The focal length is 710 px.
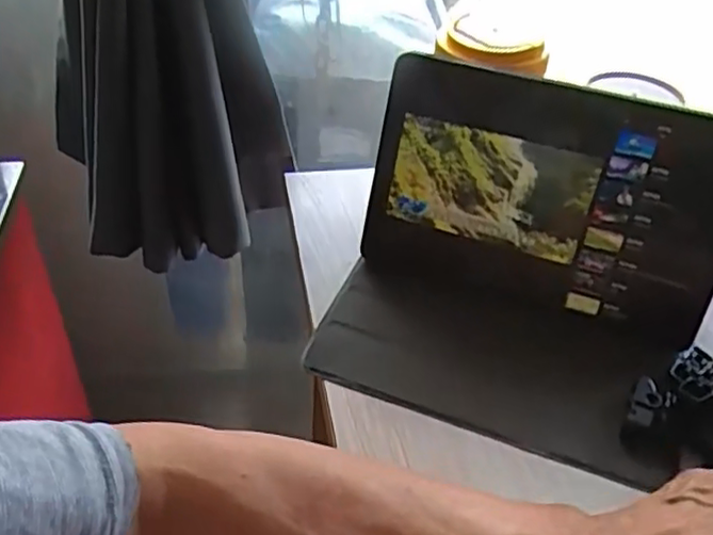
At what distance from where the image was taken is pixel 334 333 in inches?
20.45

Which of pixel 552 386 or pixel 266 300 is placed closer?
pixel 552 386

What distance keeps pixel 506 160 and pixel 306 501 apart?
0.287 metres

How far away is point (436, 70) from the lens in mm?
512

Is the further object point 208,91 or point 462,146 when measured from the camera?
point 208,91

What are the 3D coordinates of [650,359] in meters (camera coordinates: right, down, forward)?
(0.209, 0.065, 0.509)

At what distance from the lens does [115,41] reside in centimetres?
55.5

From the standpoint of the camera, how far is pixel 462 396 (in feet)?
1.562

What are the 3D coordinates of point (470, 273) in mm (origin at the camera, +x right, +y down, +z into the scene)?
(88, 4, 549)

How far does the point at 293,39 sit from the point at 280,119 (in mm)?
524

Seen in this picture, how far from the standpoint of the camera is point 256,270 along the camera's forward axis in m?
1.113

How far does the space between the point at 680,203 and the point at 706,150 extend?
0.126 feet

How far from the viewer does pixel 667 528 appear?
35.1cm

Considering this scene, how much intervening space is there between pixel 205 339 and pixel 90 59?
754 mm

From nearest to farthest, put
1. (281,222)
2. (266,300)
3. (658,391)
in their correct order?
(658,391) < (281,222) < (266,300)

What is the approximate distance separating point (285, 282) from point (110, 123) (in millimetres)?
512

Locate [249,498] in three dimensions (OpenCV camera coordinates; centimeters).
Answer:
(-5.1, 11.0, 33.6)

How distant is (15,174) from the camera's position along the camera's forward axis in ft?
2.399

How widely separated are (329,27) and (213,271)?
43.2 centimetres

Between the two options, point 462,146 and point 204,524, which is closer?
point 204,524

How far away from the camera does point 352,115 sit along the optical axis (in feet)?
3.893

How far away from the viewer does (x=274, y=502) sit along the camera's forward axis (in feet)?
1.110

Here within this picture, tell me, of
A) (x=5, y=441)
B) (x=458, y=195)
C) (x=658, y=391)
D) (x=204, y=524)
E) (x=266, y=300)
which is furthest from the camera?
(x=266, y=300)
